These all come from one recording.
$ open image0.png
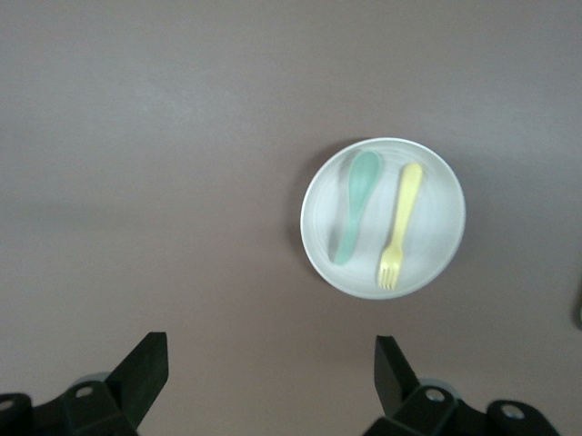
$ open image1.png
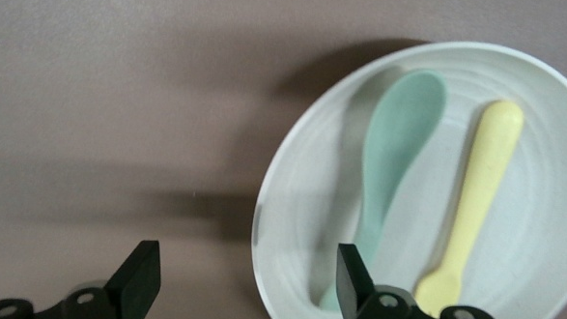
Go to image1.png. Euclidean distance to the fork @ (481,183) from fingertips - 0.141 m
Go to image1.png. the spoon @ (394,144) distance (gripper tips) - 0.095 m
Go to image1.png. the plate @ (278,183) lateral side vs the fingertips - Right
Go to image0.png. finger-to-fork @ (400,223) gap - 0.316 m
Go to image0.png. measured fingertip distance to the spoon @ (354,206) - 0.292 m
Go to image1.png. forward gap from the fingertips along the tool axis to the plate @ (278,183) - 0.035 m
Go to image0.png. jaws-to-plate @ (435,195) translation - Right by 0.187 m, up by 0.071 m, forward by 0.281 m
